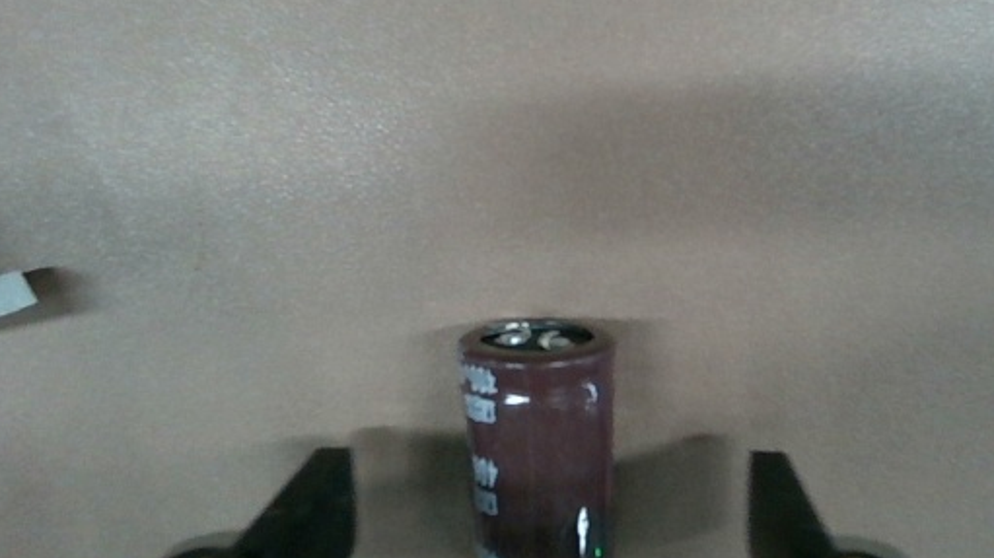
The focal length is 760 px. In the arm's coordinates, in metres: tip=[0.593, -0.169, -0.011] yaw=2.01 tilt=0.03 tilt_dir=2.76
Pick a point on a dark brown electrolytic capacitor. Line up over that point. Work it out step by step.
Dark brown electrolytic capacitor: pixel (535, 488)
Going straight down, the gripper lands at: (550, 499)
Error right in the picture ≈ 0.000 m
Error up in the picture ≈ 0.018 m
Picture right, in the arm's axes = (cos(yaw), sin(yaw)) = (cos(2.01), sin(2.01)) = (-0.425, 0.905)
Picture up, in the arm's axes = (-sin(yaw), cos(yaw)) = (-0.905, -0.425)
Move = error right * picture right + error up * picture up = 0.000 * (-0.425, 0.905) + 0.018 * (-0.905, -0.425) = (-0.016, -0.008) m
Goal = tip + move = (0.593, -0.169) + (-0.016, -0.008) = (0.577, -0.177) m
Length of the move = sqrt((-0.016)^2 + (-0.008)^2) = 0.018 m
Lined up before moving (within 0.02 m)? 0.018 < 0.02, so yes
